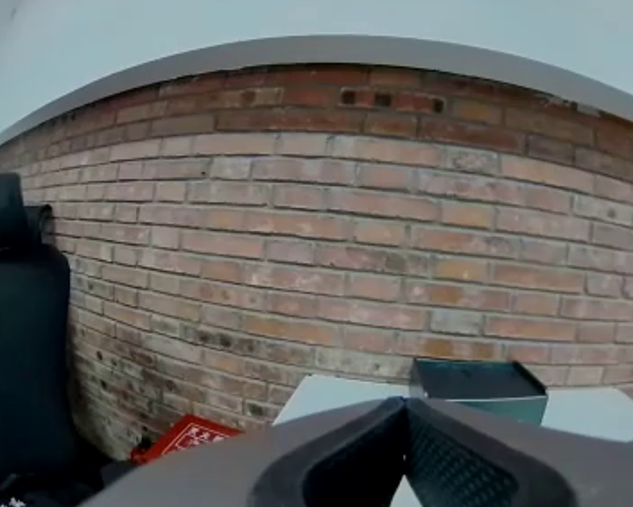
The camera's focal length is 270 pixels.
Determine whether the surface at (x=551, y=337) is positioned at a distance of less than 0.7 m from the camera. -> Yes.
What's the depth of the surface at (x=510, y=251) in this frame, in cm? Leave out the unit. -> 46.3
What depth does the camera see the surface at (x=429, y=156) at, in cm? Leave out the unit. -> 51.1
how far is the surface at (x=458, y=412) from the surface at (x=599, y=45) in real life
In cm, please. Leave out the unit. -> 69.1
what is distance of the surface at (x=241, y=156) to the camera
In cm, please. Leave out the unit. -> 64.5
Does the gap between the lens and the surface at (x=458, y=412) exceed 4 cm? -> Yes.
